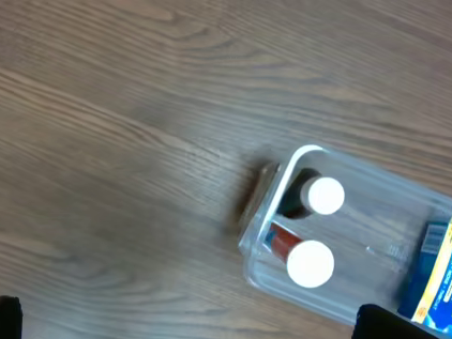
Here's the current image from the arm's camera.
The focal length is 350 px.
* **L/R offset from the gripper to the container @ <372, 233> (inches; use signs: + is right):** 8
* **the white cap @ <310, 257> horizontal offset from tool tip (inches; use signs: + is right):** 4
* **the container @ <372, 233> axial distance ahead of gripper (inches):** 11
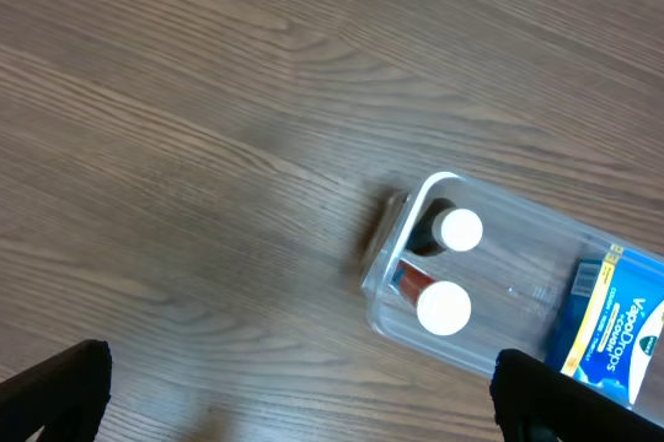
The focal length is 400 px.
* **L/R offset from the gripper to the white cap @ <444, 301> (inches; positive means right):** 4
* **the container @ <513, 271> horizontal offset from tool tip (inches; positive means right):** 8
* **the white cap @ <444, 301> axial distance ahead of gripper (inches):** 5
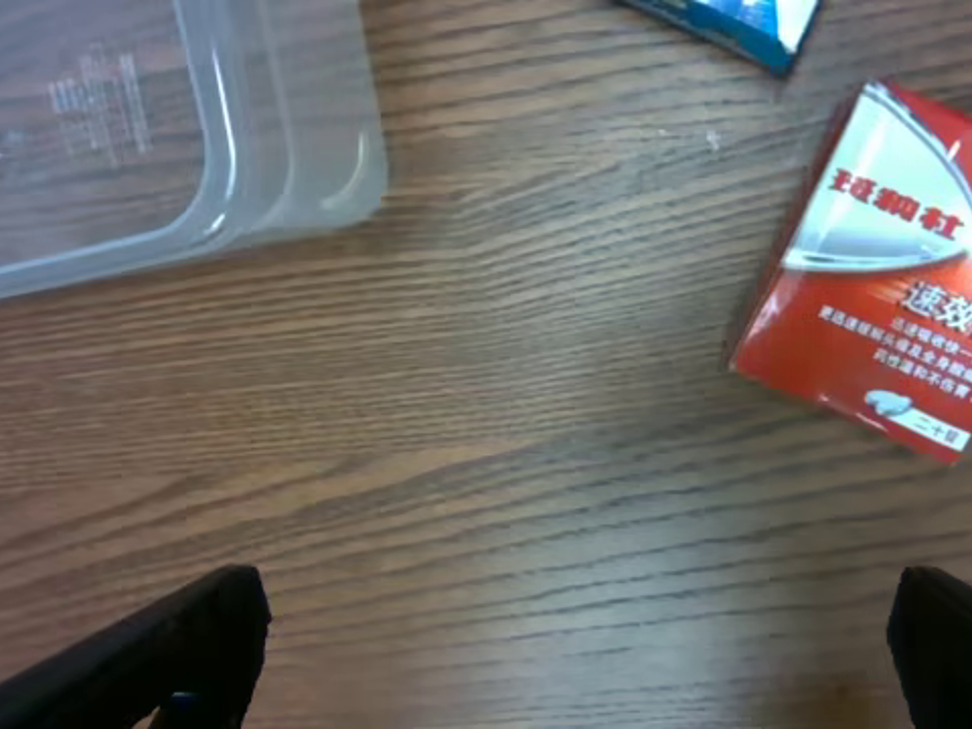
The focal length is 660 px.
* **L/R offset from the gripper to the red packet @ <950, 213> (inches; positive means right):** 4
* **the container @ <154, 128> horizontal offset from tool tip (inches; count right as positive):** -6
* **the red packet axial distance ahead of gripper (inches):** 4
